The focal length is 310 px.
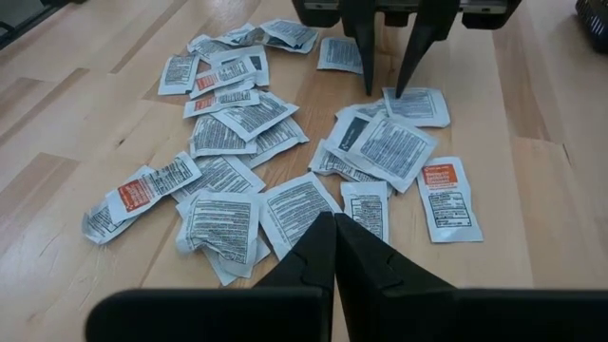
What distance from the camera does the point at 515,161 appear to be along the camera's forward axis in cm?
22.4

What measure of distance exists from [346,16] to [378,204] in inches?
6.19

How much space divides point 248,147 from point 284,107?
0.049m

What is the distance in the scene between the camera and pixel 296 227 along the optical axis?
19.2 cm

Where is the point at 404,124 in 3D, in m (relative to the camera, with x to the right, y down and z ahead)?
(0.075, -0.035, 0.229)

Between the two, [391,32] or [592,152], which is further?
[391,32]

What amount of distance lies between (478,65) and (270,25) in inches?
8.26

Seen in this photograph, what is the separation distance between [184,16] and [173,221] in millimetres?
268

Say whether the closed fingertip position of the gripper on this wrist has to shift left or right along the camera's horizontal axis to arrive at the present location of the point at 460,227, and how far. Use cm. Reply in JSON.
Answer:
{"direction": "right", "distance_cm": 8.8}

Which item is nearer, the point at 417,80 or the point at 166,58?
the point at 417,80

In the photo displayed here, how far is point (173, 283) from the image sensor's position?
0.577 ft

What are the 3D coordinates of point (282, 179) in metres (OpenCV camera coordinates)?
(-0.015, 0.005, 0.217)

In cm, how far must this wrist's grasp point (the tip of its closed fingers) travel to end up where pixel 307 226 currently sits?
8.5

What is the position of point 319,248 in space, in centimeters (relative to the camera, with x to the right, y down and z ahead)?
(0.4, 1.9, 7.6)

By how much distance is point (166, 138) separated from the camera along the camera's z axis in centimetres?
24.2

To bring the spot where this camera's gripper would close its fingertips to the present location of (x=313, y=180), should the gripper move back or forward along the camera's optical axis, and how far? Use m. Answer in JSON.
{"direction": "forward", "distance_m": 0.104}

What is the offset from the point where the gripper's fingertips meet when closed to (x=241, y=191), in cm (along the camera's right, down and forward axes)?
(-5.3, -0.6, 9.9)

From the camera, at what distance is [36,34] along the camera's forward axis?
336 mm

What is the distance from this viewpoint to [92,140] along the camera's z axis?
0.794 feet

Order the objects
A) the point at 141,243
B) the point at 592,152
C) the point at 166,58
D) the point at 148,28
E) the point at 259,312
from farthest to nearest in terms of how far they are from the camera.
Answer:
the point at 148,28 → the point at 166,58 → the point at 592,152 → the point at 141,243 → the point at 259,312

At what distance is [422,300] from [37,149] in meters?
0.300

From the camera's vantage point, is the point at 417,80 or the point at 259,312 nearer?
the point at 259,312

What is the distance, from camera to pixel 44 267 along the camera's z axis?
182 millimetres

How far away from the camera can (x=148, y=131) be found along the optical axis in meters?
0.247

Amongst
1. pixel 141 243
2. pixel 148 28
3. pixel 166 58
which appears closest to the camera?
pixel 141 243

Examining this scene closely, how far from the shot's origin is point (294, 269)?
65 millimetres
